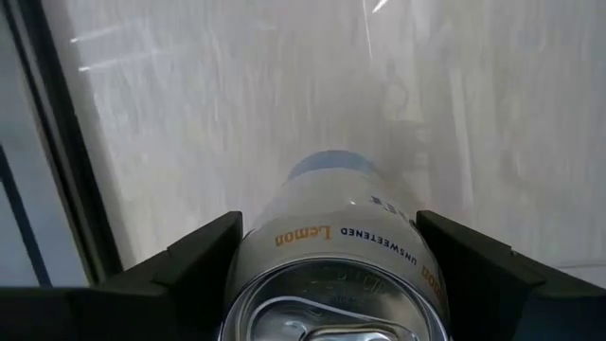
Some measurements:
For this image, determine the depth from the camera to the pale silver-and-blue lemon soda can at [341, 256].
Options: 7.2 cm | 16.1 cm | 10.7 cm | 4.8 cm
7.2 cm
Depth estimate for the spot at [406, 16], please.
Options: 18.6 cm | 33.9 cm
18.6 cm
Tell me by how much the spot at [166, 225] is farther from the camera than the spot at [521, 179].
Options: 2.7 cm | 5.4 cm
5.4 cm
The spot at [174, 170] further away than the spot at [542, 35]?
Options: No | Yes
Yes
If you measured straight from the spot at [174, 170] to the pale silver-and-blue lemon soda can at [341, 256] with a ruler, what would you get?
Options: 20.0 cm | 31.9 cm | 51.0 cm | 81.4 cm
20.0 cm
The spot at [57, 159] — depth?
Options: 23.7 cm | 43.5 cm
23.7 cm
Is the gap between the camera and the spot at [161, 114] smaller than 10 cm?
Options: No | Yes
No
